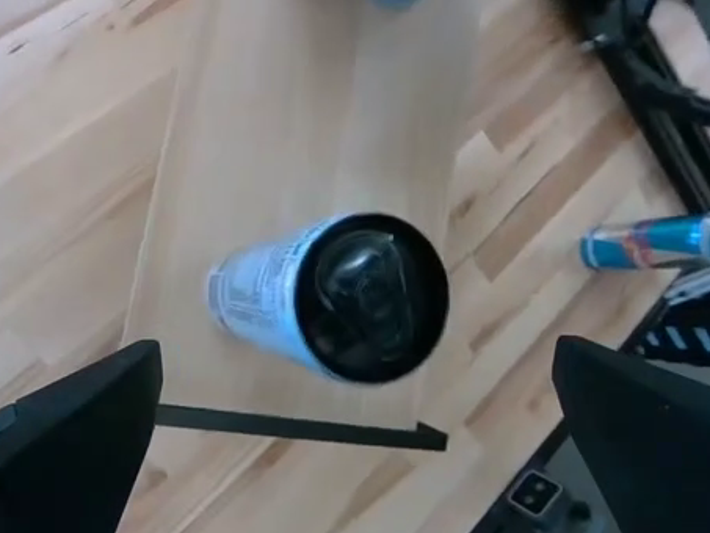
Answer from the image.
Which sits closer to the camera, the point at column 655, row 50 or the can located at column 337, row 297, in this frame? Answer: The can located at column 337, row 297
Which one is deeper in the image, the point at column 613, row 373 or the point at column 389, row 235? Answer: The point at column 389, row 235
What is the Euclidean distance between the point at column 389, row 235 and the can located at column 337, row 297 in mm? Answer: Approx. 26 mm
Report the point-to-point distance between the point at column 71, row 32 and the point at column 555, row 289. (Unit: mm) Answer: Approx. 547 mm
